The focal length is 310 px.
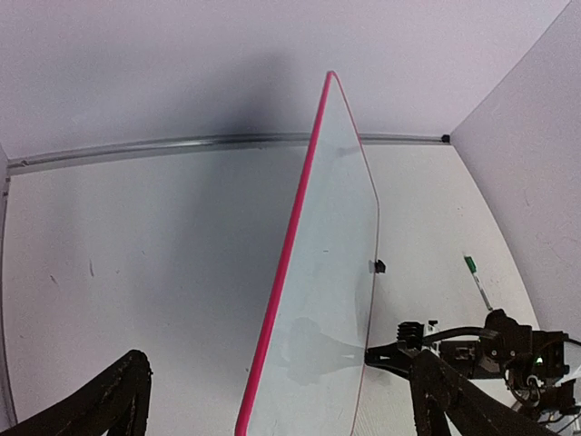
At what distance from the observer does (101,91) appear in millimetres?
399

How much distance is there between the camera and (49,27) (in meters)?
0.273

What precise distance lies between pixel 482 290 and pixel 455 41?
1.812ft

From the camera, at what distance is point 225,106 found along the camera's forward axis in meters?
0.528

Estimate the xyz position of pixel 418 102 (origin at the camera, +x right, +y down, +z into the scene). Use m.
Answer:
(0.337, -0.273, 0.682)

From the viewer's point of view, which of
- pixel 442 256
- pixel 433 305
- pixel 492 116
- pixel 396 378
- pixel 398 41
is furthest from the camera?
pixel 492 116

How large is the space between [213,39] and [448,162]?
70.2 cm

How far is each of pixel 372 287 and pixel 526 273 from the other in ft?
1.823

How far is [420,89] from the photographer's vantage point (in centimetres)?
63.9

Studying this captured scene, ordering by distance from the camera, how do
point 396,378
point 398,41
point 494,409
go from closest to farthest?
point 494,409, point 396,378, point 398,41

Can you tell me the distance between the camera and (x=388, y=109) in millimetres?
678

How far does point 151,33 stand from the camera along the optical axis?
13.85 inches

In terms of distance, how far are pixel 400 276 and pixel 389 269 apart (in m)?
0.027

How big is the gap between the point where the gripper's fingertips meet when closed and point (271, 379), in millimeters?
99

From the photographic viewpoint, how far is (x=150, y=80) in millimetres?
421

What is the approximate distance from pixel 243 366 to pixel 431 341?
0.247 m

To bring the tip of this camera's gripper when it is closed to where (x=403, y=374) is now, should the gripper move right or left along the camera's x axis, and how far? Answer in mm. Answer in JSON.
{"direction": "right", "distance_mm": 171}

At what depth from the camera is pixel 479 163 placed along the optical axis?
0.806 m

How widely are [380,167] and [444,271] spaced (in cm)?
26.8

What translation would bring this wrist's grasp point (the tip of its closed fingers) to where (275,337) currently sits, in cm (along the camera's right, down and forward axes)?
(-0.5, 2.7, 9.1)

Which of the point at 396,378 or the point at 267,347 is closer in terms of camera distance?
the point at 267,347

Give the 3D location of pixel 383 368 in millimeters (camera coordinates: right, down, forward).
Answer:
(149, 231, 403)

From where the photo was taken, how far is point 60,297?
1.135 feet

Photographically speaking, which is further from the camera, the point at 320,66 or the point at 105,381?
the point at 320,66

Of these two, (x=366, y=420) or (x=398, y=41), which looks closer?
(x=366, y=420)

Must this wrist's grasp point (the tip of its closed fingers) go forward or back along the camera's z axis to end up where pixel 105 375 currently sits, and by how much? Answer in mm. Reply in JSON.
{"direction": "back", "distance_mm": 23}

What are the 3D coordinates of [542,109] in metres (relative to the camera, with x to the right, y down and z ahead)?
(0.688, -0.273, 0.586)
